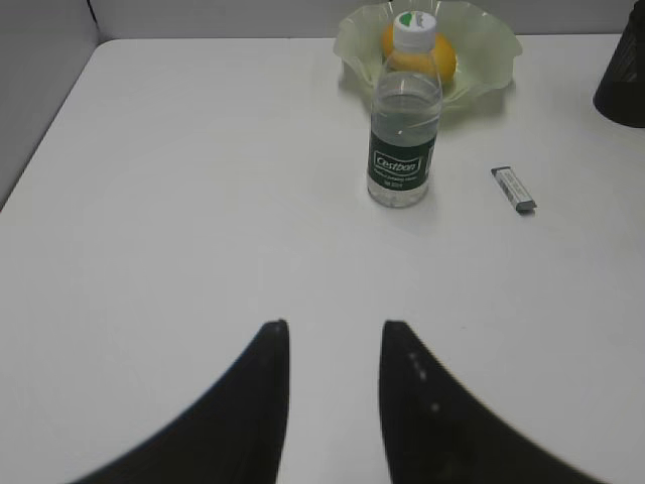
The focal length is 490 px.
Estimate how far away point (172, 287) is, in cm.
41.5
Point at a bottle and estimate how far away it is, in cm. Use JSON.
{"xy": [403, 121], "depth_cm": 40.1}
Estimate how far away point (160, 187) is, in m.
0.495
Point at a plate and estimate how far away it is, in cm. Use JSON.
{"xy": [489, 55], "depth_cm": 59.9}
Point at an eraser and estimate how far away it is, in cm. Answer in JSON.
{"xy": [514, 191], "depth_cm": 47.5}
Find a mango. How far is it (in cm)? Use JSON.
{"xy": [443, 55], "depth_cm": 57.3}
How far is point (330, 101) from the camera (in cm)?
58.9
